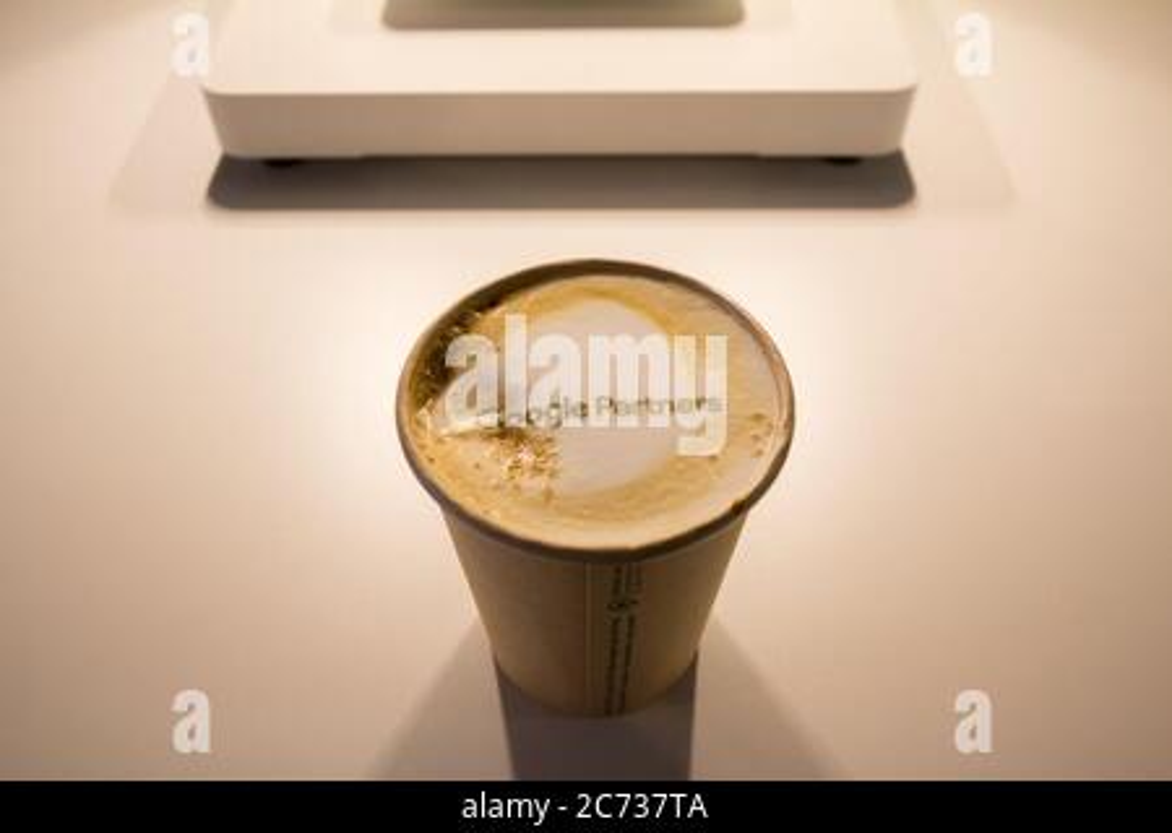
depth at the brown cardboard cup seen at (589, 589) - 28.1 cm.
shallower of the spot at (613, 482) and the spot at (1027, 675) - The spot at (613, 482).
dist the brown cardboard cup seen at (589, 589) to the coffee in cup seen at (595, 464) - 2.7 cm.
